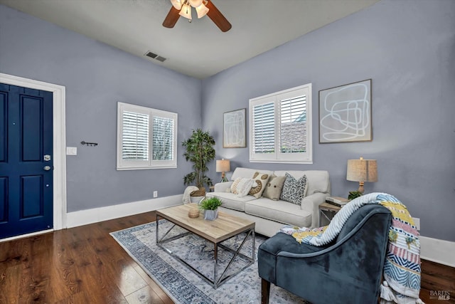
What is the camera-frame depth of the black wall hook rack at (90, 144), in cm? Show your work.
Opposite edges: (80, 142), (98, 145)
Physical size across the view ≈ 32.2 cm
Apparent size = √((98 - 80)² + (145 - 142)²) = 18 px
Focal length ≈ 190 px
Distance = focal length · physical size / apparent size = 190 · 32.2 / 18 = 339.9 cm
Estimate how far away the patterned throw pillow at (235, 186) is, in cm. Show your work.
Opposite edges: (238, 177), (233, 193)
Physical size across the view ≈ 30.5 cm
Apparent size = √((238 - 233)² + (193 - 177)²) = 17 px
Distance = focal length · physical size / apparent size = 190 · 30.5 / 17 = 340.9 cm
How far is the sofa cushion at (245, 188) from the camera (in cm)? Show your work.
Opposite edges: (249, 178), (239, 196)
Physical size across the view ≈ 34.7 cm
Apparent size = √((249 - 239)² + (196 - 178)²) = 21 px
Distance = focal length · physical size / apparent size = 190 · 34.7 / 21 = 314.0 cm
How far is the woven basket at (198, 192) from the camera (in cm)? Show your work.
Opposite edges: (190, 194), (205, 191)
Physical size across the view ≈ 36.0 cm
Apparent size = √((205 - 190)² + (194 - 191)²) = 15 px
Distance = focal length · physical size / apparent size = 190 · 36.0 / 15 = 456.0 cm
